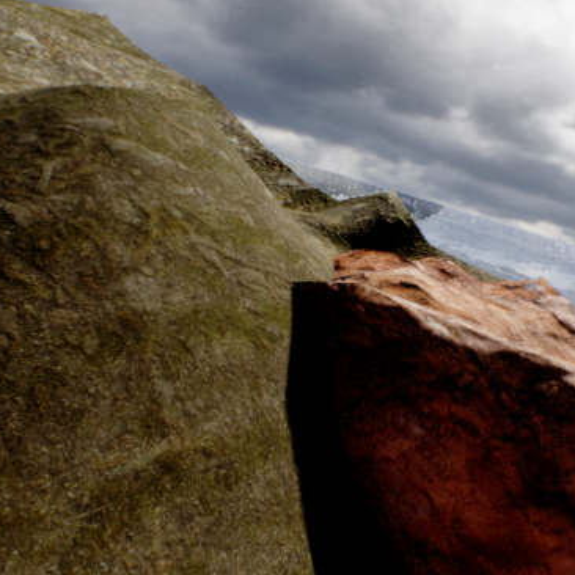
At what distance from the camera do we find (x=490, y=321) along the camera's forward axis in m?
20.1

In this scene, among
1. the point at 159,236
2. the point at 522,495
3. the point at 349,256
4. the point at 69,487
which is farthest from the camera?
the point at 349,256

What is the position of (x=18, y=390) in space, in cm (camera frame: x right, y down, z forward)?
(-581, 229, 1188)

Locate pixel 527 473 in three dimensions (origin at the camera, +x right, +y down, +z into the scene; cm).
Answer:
(680, 527, 1331)

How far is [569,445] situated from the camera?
1276 cm

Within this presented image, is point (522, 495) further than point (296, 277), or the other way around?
point (296, 277)

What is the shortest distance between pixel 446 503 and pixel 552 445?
3.36 metres

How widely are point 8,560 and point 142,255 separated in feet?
26.0

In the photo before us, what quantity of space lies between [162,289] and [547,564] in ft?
42.1

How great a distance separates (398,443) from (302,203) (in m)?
31.0

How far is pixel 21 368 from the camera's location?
479 inches

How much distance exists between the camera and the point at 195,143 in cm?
1986

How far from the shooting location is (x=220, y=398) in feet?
45.6

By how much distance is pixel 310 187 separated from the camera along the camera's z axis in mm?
45533

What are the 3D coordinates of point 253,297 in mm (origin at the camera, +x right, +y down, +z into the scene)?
(-983, 355, 16524)

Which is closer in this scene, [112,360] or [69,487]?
[69,487]

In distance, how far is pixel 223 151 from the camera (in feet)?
68.6

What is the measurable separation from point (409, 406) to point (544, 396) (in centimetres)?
391

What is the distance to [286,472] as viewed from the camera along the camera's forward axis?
13759 mm

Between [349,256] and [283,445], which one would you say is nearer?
[283,445]

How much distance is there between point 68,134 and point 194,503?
1213cm

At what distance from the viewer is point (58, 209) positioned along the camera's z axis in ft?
49.3

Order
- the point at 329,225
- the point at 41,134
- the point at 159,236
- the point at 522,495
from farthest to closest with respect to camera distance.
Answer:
1. the point at 329,225
2. the point at 41,134
3. the point at 159,236
4. the point at 522,495
